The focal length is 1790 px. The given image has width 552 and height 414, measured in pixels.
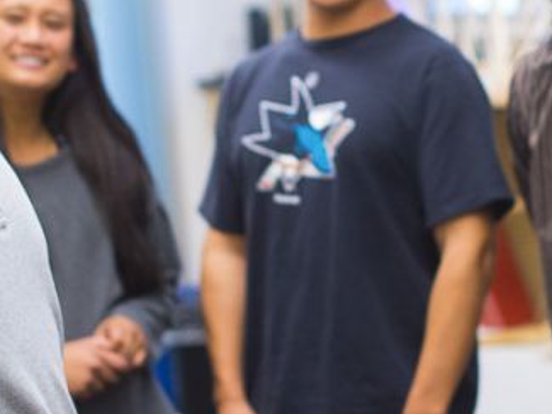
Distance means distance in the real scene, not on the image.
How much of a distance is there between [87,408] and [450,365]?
63cm

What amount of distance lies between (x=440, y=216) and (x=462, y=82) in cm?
24

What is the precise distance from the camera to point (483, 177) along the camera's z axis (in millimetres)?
2918

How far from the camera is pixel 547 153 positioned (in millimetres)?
2858

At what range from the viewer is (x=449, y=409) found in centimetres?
297

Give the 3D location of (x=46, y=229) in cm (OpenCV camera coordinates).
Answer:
(-40, 4, 311)

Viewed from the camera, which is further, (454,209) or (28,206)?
(454,209)

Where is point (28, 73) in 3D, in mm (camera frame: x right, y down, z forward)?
(-436, -235, 3148)

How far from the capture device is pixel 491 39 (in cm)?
549

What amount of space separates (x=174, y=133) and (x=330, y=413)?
441cm

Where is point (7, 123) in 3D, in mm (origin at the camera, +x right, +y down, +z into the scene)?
(-481, -151, 3210)

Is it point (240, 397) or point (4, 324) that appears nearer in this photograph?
point (4, 324)

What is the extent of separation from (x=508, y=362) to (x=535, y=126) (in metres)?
2.52

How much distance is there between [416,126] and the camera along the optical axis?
2972 mm

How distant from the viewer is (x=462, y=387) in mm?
3016

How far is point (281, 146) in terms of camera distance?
3.07m

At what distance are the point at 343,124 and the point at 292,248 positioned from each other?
23 cm

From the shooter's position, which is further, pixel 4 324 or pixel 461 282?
pixel 461 282

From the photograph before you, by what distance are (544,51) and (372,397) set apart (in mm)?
640

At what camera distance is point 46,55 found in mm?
3164

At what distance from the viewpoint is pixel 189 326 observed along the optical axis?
6604 millimetres
